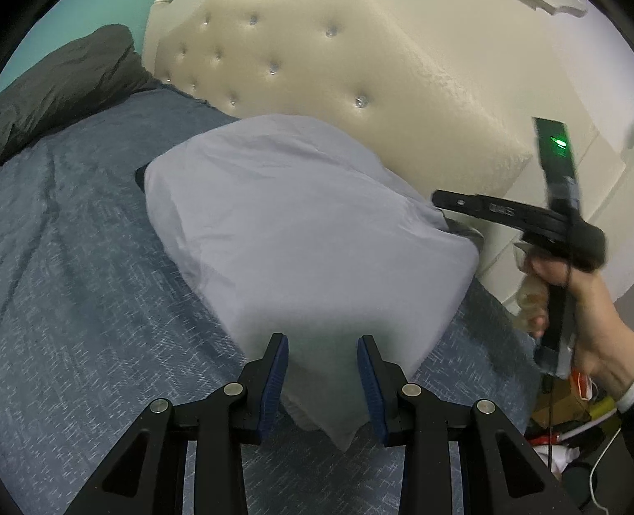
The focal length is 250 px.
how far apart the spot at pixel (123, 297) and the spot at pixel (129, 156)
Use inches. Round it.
12

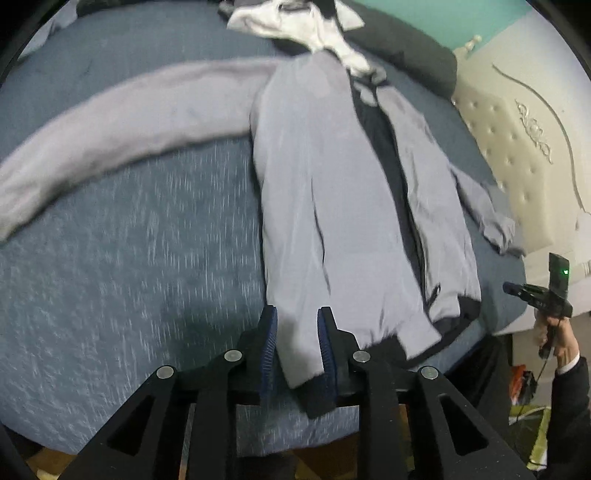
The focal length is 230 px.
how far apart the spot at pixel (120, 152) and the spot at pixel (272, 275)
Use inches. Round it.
8

